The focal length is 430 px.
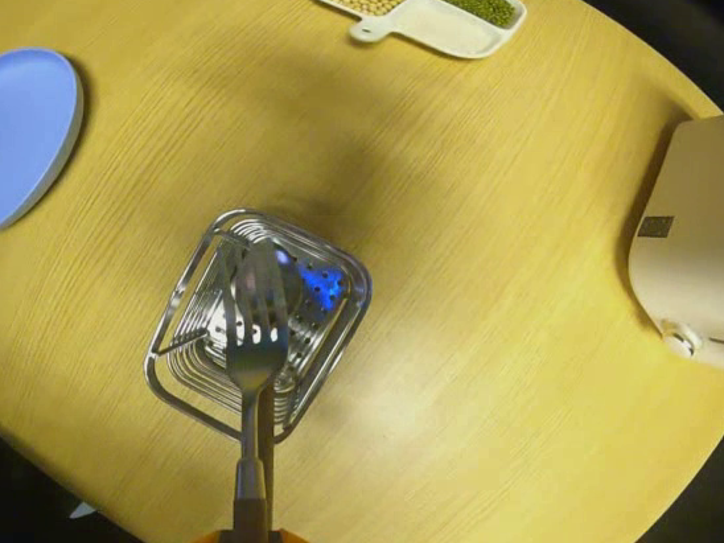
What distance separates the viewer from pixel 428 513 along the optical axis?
0.28m

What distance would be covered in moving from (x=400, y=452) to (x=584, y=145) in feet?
1.01

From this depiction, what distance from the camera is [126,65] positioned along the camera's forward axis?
0.918 ft

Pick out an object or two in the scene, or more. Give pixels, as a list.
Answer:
- wire holder [259,323]

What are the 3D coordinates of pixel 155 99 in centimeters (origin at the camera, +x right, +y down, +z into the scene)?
(-14.0, -15.9, 27.9)

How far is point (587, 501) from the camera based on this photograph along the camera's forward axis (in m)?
0.29

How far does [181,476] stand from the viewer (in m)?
0.26

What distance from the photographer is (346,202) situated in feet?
0.93

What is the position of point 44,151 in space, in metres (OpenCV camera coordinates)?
(-0.232, -0.127, 0.263)

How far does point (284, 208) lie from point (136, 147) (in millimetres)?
123

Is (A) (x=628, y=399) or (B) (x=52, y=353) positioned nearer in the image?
(B) (x=52, y=353)

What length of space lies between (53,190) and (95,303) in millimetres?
111

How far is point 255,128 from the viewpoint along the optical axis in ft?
0.93

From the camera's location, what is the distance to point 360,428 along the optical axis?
276mm

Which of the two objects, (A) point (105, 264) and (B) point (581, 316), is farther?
(B) point (581, 316)

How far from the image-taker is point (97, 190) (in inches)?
10.64

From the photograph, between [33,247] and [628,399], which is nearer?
[33,247]

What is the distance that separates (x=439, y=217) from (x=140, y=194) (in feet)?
0.67
